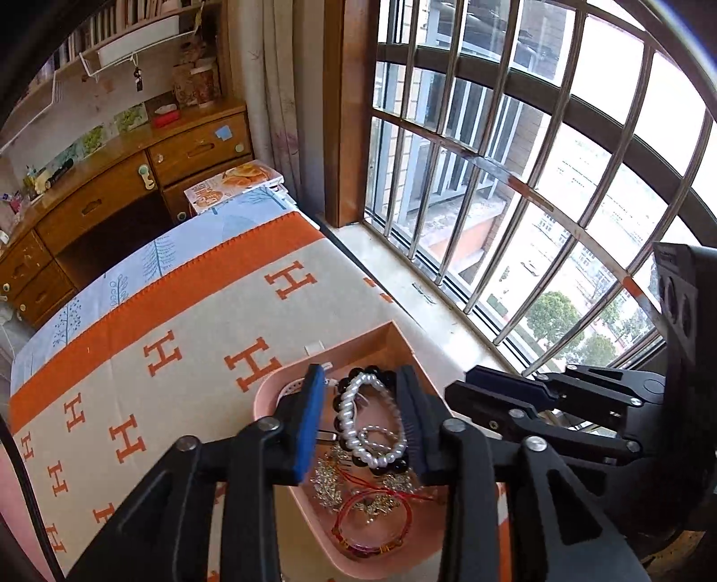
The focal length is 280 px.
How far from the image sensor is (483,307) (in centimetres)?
65.7

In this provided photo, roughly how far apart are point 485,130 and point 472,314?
462 mm

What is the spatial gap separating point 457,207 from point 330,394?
547 mm

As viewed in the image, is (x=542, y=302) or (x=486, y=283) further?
(x=486, y=283)

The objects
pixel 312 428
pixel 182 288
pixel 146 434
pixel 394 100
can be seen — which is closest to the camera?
pixel 312 428

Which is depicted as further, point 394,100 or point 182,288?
point 394,100

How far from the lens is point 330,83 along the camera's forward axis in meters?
0.543

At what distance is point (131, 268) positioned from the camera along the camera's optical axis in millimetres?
319

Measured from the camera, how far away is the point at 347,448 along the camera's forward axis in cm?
18.5

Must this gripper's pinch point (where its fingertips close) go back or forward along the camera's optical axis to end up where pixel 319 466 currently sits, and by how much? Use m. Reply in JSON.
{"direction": "forward", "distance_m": 0.057}

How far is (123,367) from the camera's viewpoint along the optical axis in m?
0.229

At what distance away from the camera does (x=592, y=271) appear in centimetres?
35.1

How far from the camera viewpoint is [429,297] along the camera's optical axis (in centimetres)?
75.9

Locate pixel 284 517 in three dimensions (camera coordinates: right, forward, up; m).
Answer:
(-0.059, 0.170, -0.175)

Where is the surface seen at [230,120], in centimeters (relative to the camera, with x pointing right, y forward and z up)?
(-39.6, 65.6, 57.4)

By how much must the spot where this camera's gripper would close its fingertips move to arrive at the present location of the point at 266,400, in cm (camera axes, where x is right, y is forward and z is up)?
(-6.9, 6.4, -3.9)

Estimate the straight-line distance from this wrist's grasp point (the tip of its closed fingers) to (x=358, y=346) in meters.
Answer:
0.098

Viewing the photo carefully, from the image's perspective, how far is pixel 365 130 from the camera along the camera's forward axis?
67.1cm

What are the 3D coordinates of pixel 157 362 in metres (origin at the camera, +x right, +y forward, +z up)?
(-0.219, 0.239, -0.065)

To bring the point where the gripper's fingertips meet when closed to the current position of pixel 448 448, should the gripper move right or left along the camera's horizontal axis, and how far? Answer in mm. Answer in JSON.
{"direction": "right", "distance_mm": 27}

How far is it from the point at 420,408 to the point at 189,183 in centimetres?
95.7

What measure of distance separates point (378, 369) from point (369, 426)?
0.051m

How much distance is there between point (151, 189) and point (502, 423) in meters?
0.996

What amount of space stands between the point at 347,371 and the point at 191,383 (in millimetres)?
159

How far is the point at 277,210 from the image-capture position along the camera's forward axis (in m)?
0.393

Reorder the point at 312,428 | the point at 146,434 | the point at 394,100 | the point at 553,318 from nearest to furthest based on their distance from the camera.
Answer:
the point at 312,428 → the point at 146,434 → the point at 553,318 → the point at 394,100

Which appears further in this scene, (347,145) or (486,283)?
(347,145)
